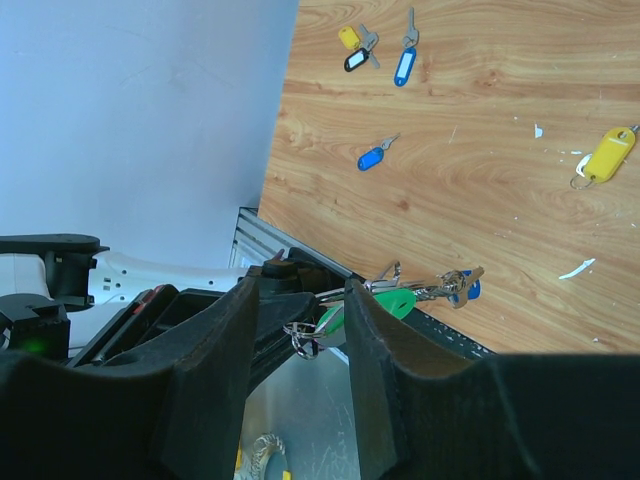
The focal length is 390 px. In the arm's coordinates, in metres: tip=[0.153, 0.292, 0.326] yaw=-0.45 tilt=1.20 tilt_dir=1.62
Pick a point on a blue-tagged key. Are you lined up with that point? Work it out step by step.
Blue-tagged key: pixel (374, 155)
Where the gripper would land if lowered straight down: (579, 279)
Offset right in the picture ≈ -0.235 m
Offset up in the picture ≈ 0.166 m
Picture right, in the arm's axes = (cos(yaw), sin(yaw)) = (cos(-0.45), sin(-0.45)) = (0.900, -0.435)
Picture up, in the arm's axes = (-sin(yaw), cos(yaw)) = (0.435, 0.900)
Move = offset right · picture right + offset up · picture up = -0.235 · (0.900, -0.435) + 0.166 · (0.435, 0.900) = (-0.139, 0.252) m
Target = tip + move = (0.153, 0.292) + (-0.139, 0.252) = (0.014, 0.544) m
Length of the move = √((-0.139)² + 0.252²) = 0.288 m
Lined up (within 0.02 m)? 0.288 ≥ 0.02, so no
